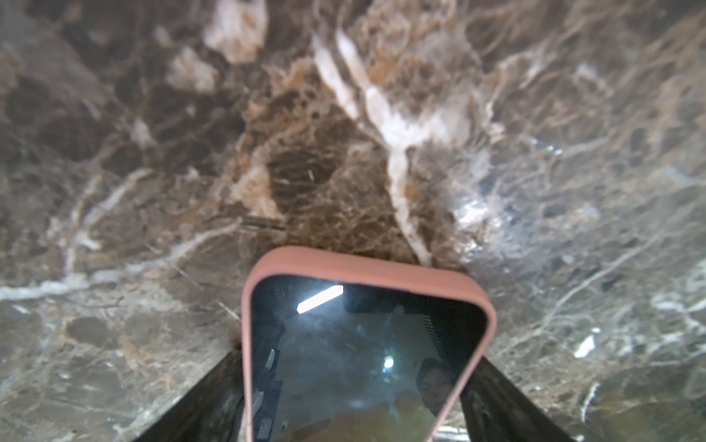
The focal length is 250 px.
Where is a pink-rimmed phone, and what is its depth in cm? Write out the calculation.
Location: (366, 336)
Edges: (242, 344), (488, 344)
Apparent size = 488 - 242 = 246 px
Actual size ≈ 7.6 cm
Distance = focal length · actual size / apparent size = 250 · 7.6 / 246 = 7.7 cm
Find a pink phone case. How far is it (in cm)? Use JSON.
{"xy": [302, 261], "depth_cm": 6.8}
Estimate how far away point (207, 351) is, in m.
0.094
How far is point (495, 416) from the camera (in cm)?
6.9
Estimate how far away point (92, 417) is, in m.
0.112
